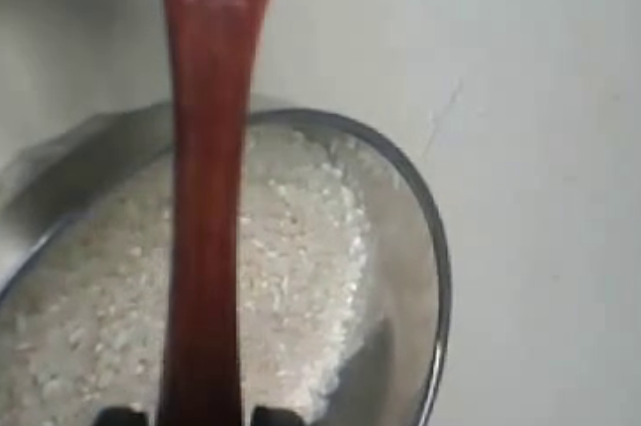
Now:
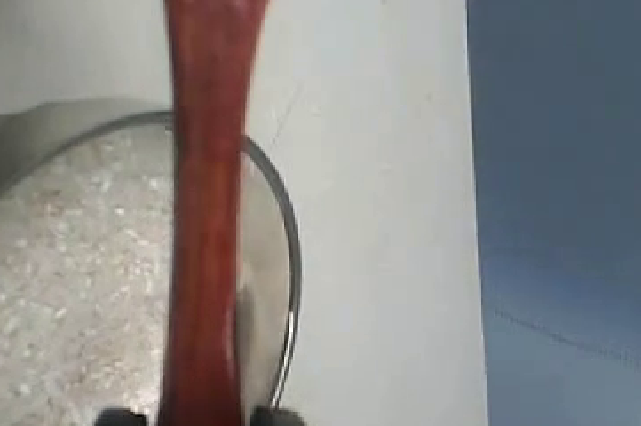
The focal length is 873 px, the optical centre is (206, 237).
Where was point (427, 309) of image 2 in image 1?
[607, 334]
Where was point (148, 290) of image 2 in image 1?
[275, 306]
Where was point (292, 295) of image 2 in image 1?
[440, 323]
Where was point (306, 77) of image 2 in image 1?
[469, 73]
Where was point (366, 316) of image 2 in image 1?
[534, 340]
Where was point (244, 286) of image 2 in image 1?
[384, 306]
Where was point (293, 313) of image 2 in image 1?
[441, 344]
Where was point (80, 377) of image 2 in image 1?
hidden
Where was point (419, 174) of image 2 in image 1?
[603, 183]
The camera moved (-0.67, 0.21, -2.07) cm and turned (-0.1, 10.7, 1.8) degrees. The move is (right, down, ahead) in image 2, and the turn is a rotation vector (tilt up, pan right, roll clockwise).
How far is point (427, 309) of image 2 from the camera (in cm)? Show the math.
In image 1: (607, 334)
Lens distortion: small
With the camera's turn undone = (607, 334) rotated by (0.1, -10.7, -1.8) degrees = (426, 317)
Parallax in y = 317 − 309 = 8 px, too small to triangulate
Depth by eye ≈ 49.1 cm
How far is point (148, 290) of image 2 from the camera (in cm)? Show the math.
In image 1: (275, 306)
Lens distortion: small
With the camera's turn undone = (275, 306) rotated by (0.1, -10.7, -1.8) degrees = (114, 305)
Parallax in x = 114 − 148 = -34 px
Pixels from centre = 114 − 206 = -92 px
Depth = (focal length × move right − pixels from centre × move ahead) ÷ parallax = (873 × (-0.67) − (-92) × (-2.07)) ÷ (-34) = (-584.91 − 190.44) ÷ (-34) = -775.35 ÷ (-34) = 22.8 cm
